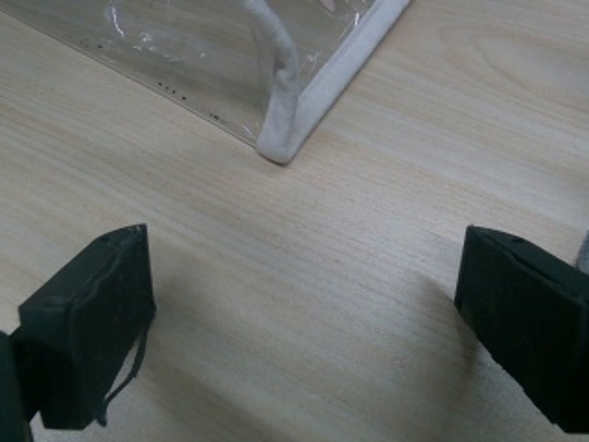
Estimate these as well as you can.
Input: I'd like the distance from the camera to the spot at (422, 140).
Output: 133 mm
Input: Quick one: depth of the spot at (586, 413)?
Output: 64 mm
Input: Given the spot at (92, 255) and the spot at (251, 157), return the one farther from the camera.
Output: the spot at (251, 157)
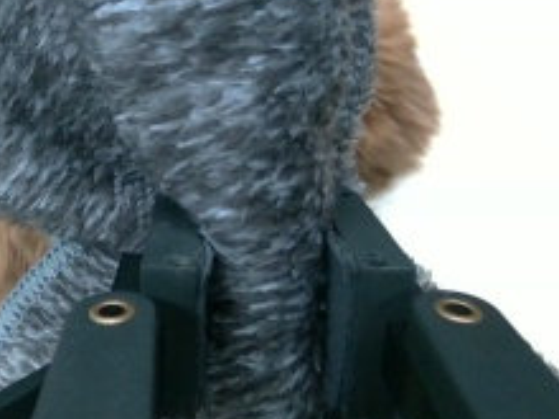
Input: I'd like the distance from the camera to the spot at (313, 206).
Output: 84 mm
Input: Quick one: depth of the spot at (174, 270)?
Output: 73 mm
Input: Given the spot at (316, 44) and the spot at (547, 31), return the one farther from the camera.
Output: the spot at (547, 31)
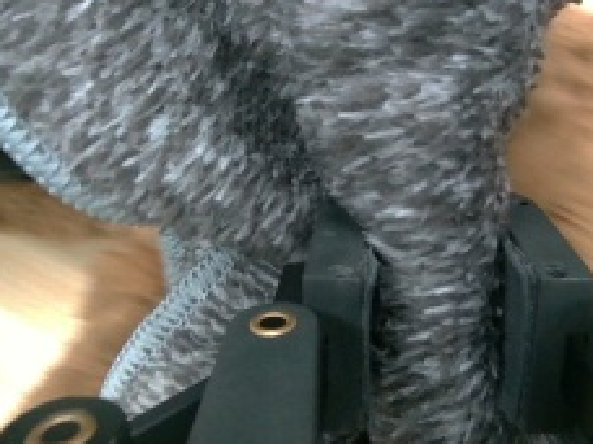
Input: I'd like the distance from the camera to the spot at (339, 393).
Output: 76 mm
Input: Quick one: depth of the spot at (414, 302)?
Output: 81 mm
